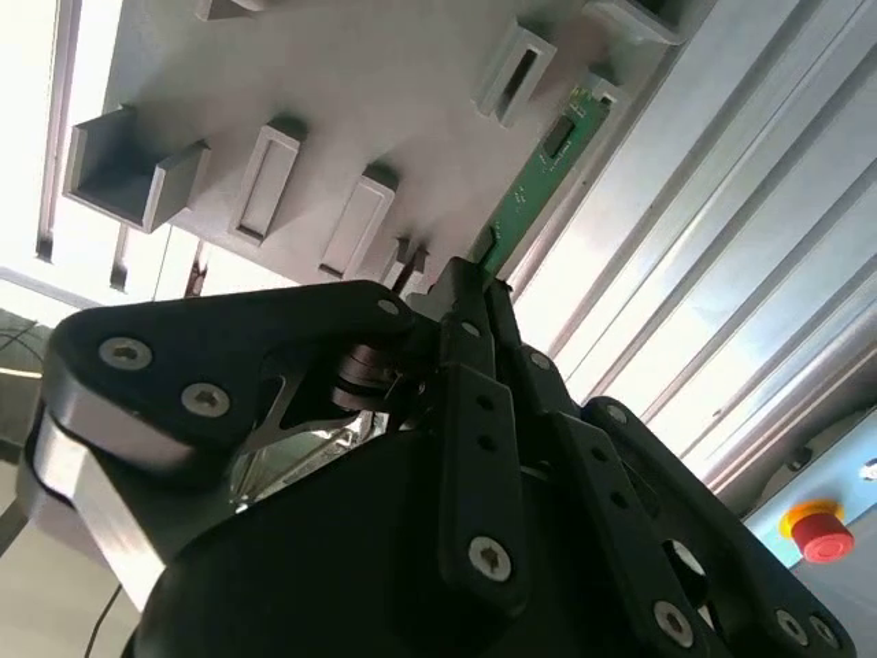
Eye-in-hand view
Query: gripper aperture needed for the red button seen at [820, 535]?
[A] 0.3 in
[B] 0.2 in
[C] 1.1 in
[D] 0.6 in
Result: C
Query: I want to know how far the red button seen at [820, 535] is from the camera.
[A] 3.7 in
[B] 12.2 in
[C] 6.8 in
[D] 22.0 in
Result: B
